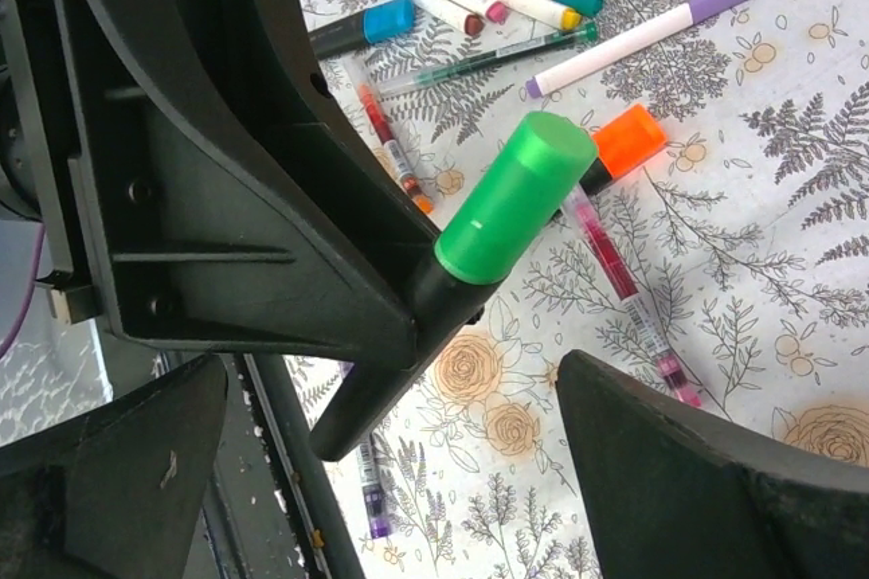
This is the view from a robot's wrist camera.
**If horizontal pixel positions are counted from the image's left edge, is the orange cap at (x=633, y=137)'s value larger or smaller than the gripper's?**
larger

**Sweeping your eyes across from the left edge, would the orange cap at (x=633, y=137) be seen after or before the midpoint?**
after

